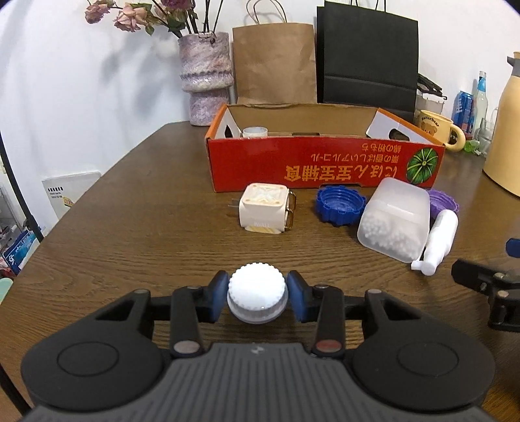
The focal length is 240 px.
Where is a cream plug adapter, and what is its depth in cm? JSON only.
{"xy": [264, 208], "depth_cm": 21.8}
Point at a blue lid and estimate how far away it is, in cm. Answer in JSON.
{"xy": [340, 204], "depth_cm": 24.3}
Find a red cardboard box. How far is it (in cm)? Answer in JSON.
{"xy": [325, 162], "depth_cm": 27.8}
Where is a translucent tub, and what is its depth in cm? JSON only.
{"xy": [393, 222], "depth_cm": 18.5}
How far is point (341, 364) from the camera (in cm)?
5.1
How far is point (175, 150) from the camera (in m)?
0.442
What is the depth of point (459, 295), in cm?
15.4
